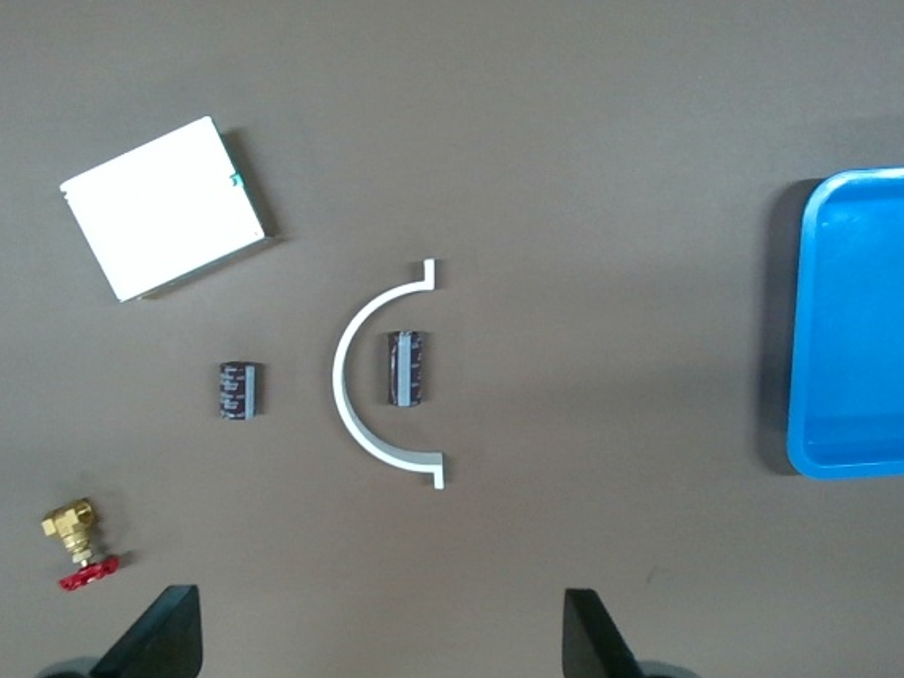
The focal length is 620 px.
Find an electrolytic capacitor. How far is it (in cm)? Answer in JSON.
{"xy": [406, 342], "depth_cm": 51.4}
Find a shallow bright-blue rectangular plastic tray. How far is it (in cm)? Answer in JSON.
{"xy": [855, 425], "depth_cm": 56.6}
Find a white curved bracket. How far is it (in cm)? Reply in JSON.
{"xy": [427, 462], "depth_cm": 55.0}
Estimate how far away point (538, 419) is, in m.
0.561
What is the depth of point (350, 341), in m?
0.542
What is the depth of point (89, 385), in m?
0.547
